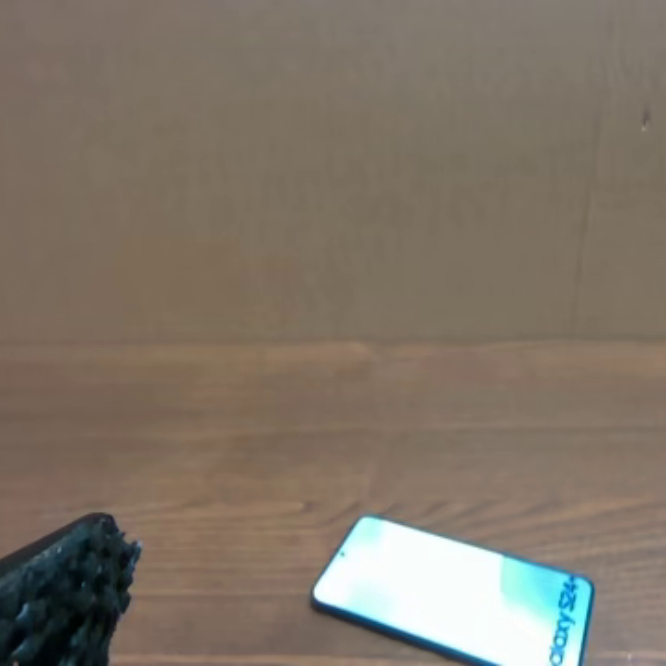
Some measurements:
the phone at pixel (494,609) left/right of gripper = right
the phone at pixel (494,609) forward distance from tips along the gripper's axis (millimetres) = 171
